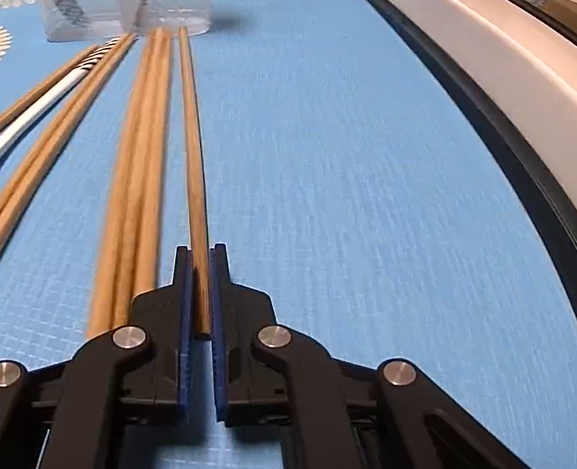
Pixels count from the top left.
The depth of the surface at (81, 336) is 4.2 inches.
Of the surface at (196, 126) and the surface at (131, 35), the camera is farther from the surface at (131, 35).
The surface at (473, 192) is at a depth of 6.9 inches.
